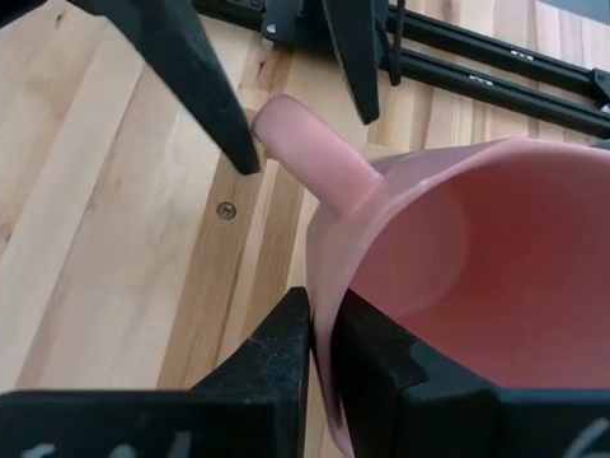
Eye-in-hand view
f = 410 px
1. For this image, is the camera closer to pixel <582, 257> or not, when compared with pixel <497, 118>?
Yes
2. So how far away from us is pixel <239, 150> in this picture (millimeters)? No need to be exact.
104 mm
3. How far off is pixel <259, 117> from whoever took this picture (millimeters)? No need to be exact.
103 mm
